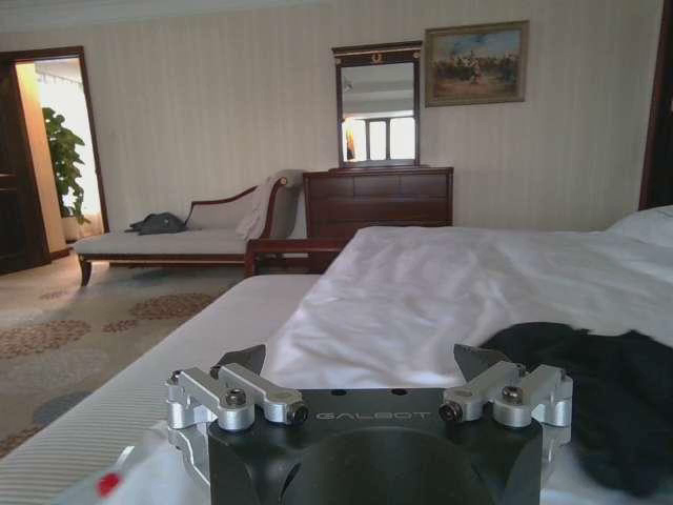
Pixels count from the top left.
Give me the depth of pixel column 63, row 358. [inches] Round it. Estimated at 81 inches.
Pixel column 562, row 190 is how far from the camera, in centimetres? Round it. Depth: 339 centimetres.
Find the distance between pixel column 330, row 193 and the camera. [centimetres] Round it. The camera is 320 centimetres from pixel column 330, row 193.
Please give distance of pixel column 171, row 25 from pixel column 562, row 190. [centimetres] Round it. 358 centimetres or so.
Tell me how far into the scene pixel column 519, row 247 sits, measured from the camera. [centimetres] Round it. Its depth is about 125 centimetres.
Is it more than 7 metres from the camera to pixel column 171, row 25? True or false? false
